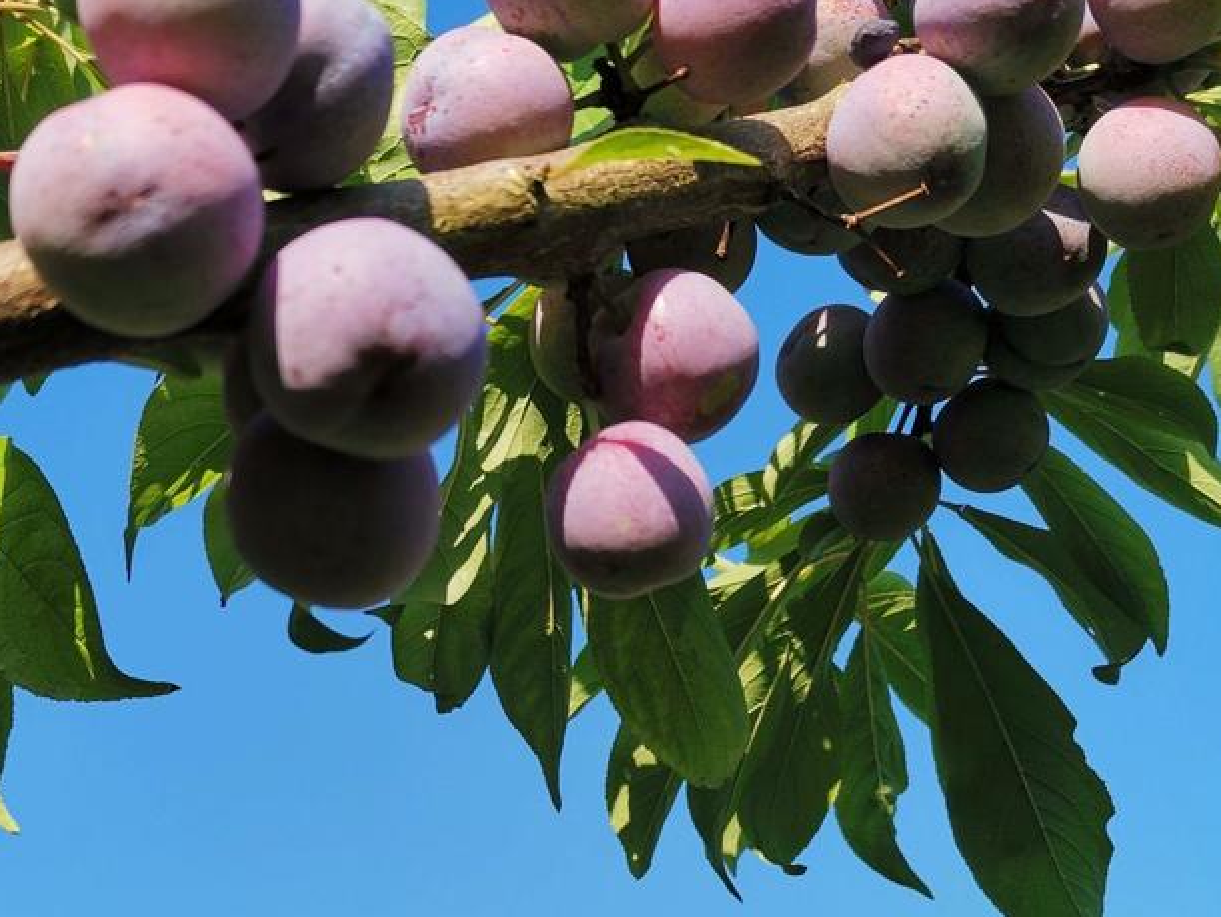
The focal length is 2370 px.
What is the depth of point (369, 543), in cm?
45.1
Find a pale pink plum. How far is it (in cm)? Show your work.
Pixel: (139, 209)
Edge pixels: (37, 127), (237, 287)
Size in pixels = √((237 − 37)² + (287 − 127)²) = 256 px
Physical size ≈ 4.6 cm
Distance = focal length × physical size ÷ size in pixels = 2370 × 4.6 ÷ 256 = 42.6 cm
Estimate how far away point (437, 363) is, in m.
0.434
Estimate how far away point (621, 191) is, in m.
0.487
